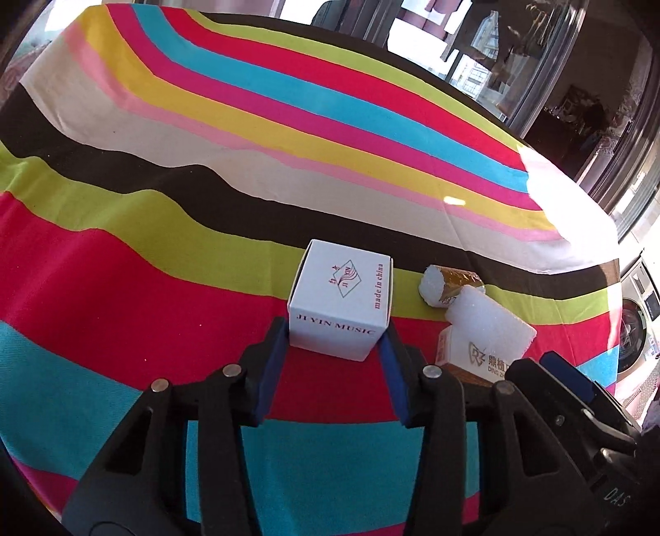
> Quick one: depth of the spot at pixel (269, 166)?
0.214 metres
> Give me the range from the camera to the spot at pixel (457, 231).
0.262 metres
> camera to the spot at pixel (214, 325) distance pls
0.115 metres
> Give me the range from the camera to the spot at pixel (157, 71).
0.174 metres
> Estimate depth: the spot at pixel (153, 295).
0.106 metres
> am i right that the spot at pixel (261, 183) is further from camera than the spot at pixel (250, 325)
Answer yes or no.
Yes
